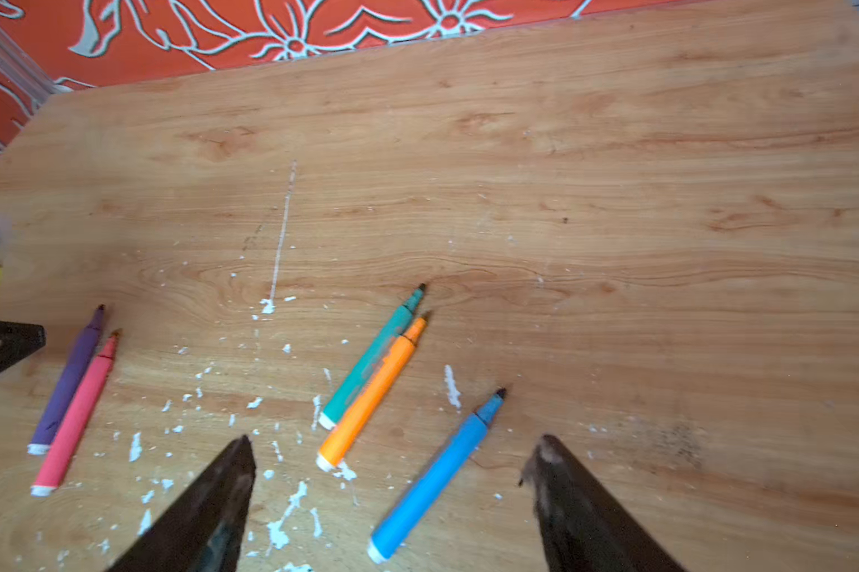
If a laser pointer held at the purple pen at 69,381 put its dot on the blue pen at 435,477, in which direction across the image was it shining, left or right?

right

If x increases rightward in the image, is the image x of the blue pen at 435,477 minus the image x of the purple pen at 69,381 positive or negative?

positive

